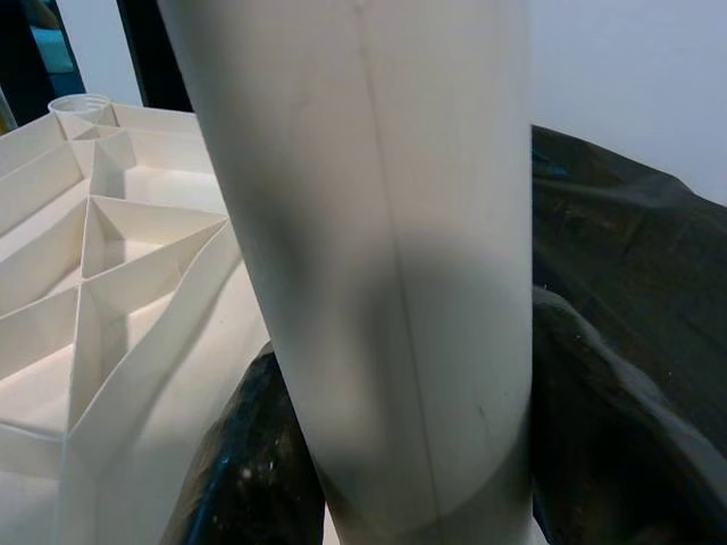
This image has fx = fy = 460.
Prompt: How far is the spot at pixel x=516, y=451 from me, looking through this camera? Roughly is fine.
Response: ~6 cm

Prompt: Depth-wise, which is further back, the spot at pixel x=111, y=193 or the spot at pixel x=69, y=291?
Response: the spot at pixel x=111, y=193

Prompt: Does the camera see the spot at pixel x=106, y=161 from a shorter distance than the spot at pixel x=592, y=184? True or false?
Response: true

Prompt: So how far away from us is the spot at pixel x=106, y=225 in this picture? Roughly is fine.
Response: ~30 cm

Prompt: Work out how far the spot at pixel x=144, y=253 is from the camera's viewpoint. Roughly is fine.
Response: ~29 cm

